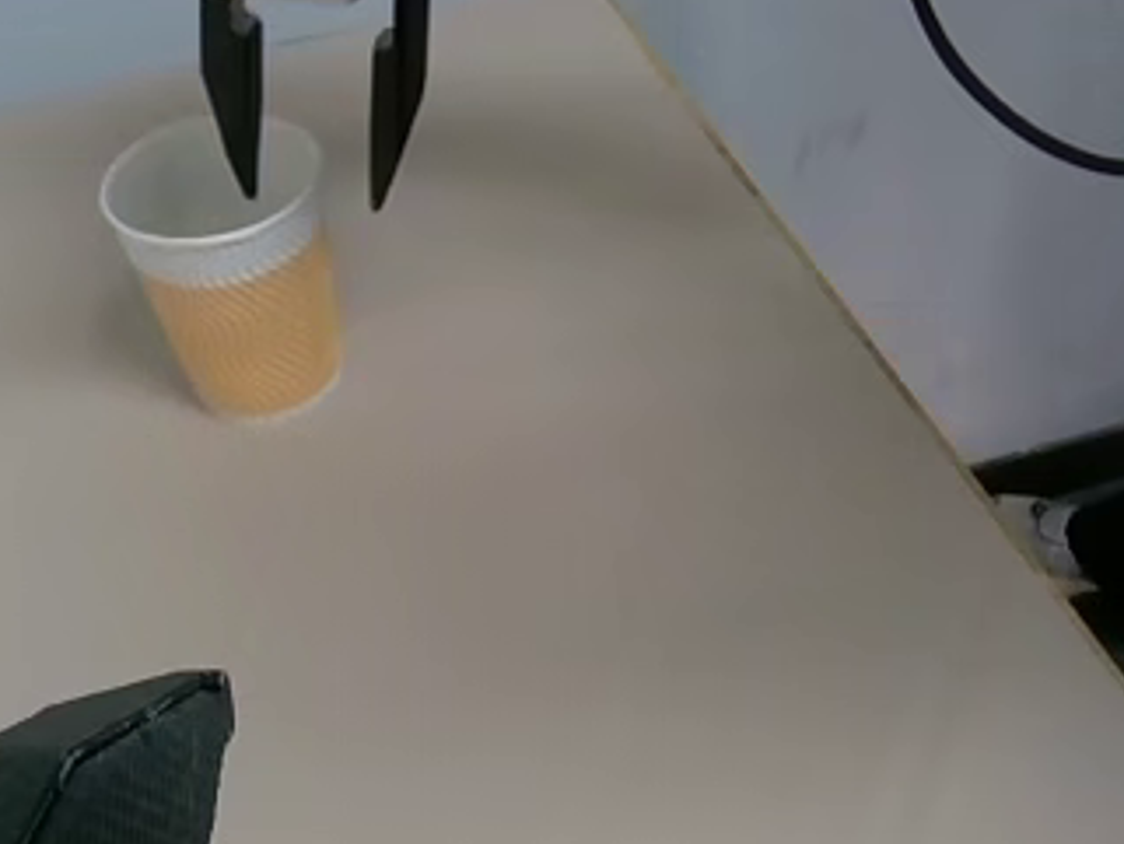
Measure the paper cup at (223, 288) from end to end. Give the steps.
True size ≈ 9.7 cm
Endpoints: (204, 116), (238, 415)
Apparent size = √((238 - 204)² + (415 - 116)²) = 301 px
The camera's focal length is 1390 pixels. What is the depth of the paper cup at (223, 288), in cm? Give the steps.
Distance from the camera = focal length · true size / apparent size = 1390 · 9.7 / 301 = 44.8 cm
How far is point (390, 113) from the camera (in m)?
0.43
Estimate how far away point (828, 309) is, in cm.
46.4
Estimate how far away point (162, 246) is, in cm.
39.9
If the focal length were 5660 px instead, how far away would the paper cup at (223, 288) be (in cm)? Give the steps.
Distance from the camera = focal length · true size / apparent size = 5660 · 9.7 / 301 = 182.4 cm
